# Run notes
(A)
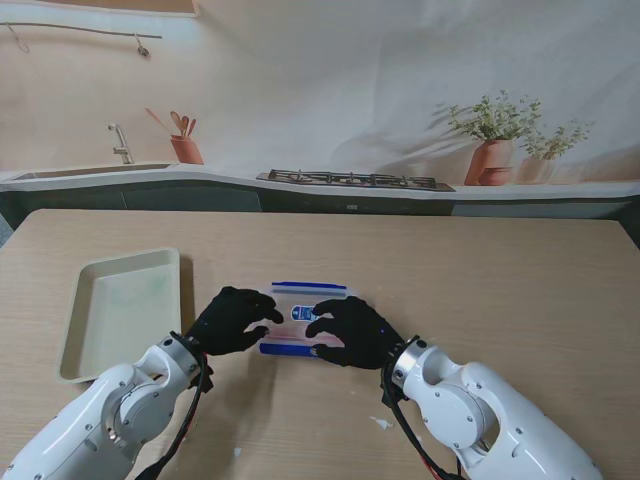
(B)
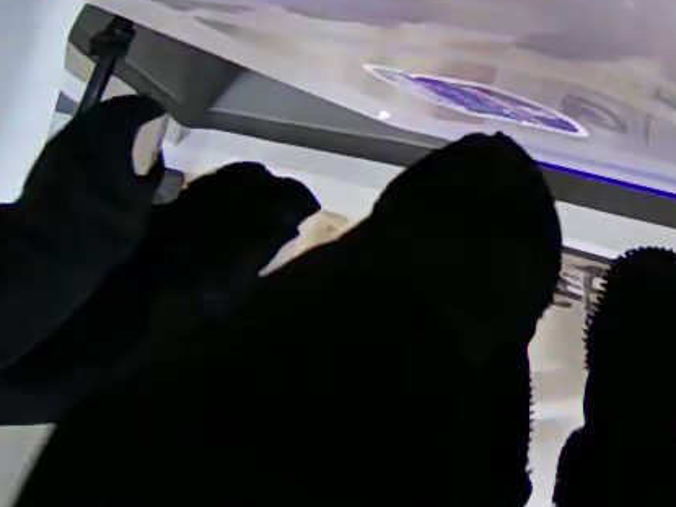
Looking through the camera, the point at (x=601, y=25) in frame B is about 10.1 cm away.
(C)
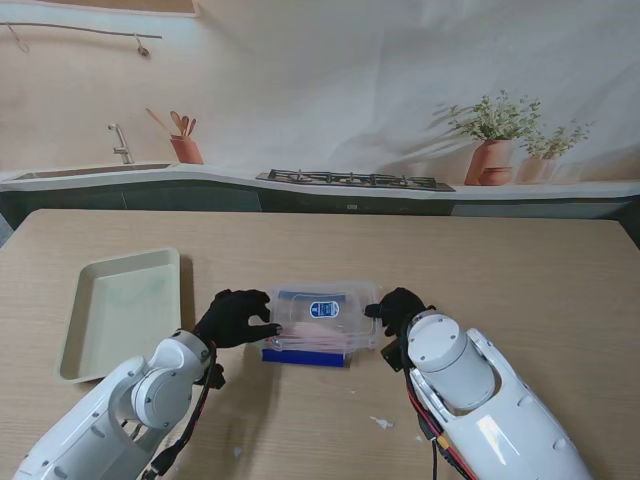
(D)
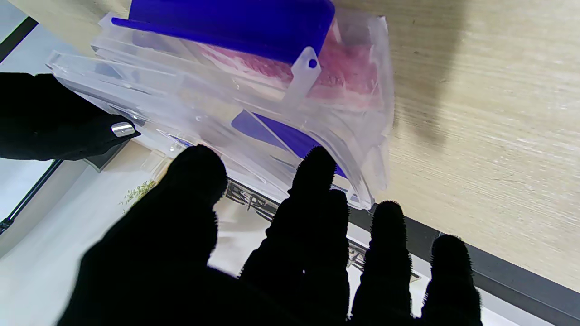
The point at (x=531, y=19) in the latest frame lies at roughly 8.9 cm from the camera.
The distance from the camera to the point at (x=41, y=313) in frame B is 19.3 cm.
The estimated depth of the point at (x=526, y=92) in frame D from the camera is 11.5 cm.
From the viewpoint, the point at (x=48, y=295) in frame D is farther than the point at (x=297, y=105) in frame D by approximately 56.9 cm.
